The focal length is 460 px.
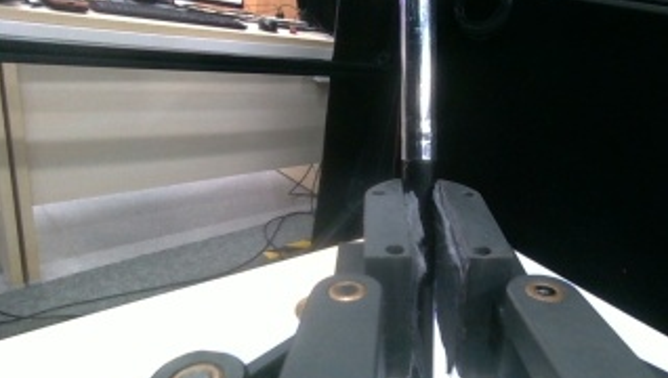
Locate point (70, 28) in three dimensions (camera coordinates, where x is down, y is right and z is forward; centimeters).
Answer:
(-37.9, -61.8, 113.3)

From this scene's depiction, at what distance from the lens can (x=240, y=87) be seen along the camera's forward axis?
61.08 inches

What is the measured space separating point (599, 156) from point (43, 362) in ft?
3.709

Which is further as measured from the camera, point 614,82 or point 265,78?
point 265,78

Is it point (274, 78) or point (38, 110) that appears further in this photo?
point (274, 78)

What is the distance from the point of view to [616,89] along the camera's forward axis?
1.004 m

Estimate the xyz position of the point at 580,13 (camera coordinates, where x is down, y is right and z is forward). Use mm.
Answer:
(-424, 595, 1045)

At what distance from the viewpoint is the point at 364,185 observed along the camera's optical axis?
149.9 cm

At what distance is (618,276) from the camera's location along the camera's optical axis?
1.055 m

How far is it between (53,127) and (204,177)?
0.475m

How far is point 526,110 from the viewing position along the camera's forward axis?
1192 millimetres

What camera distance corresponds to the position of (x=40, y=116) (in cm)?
122.8

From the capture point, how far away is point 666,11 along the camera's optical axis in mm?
861

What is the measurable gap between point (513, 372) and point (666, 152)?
1.126 metres

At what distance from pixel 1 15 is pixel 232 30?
57.7 centimetres

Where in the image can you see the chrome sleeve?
(416,66)

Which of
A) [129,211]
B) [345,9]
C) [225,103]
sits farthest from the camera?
[129,211]

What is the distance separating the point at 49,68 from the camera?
47.02 inches
